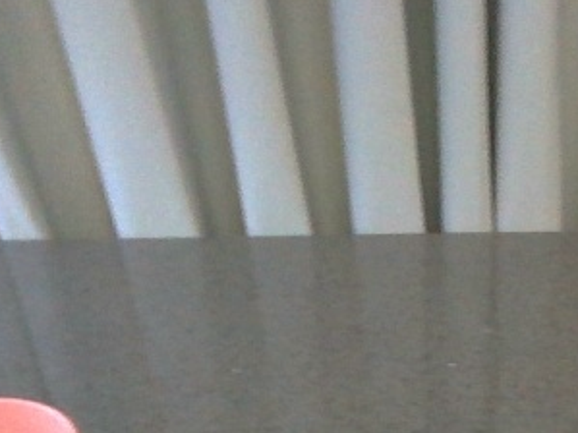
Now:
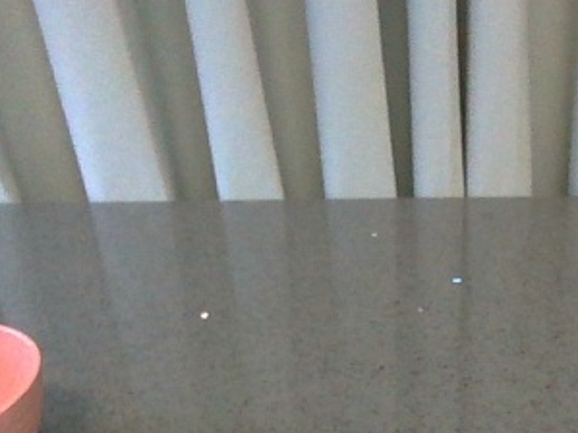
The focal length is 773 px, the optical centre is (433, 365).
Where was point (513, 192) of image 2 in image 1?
[543, 227]
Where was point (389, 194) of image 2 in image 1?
[417, 229]
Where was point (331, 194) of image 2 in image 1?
[359, 229]
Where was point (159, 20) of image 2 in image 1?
[187, 57]
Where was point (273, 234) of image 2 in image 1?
[302, 275]
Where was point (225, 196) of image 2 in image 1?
[253, 231]
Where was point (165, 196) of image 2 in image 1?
[193, 231]
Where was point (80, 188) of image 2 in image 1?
[109, 222]
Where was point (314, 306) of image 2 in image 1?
[345, 359]
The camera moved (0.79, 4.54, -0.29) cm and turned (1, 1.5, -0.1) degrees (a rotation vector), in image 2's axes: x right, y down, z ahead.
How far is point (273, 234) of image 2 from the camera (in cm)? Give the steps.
In image 1: (302, 275)
Lens distortion: small
Without the rotation = (302, 275) rotated by (-1, -1.5, 0.1) degrees = (281, 288)
Parallax in y = 288 - 234 = 54 px
Pixels from centre = 288 - 365 = -77 px
Depth = (focal length * move down - pixels from centre * move ahead) / parallax = (773 * 4.54 - (-77) * (-0.29)) / 54 = (3509.42 - 22.33) / 54 = 3487.09 / 54 = 64.6 cm
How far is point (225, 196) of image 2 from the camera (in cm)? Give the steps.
In image 1: (253, 231)
Lens distortion: small
Without the rotation = (253, 231) rotated by (-1, -1.5, 0.1) degrees = (232, 244)
Parallax in y = 244 - 196 = 48 px
Pixels from centre = 244 - 365 = -121 px
Depth = (focal length * move down - pixels from centre * move ahead) / parallax = (773 * 4.54 - (-121) * (-0.29)) / 48 = (3509.42 - 35.09) / 48 = 3474.33 / 48 = 72.4 cm
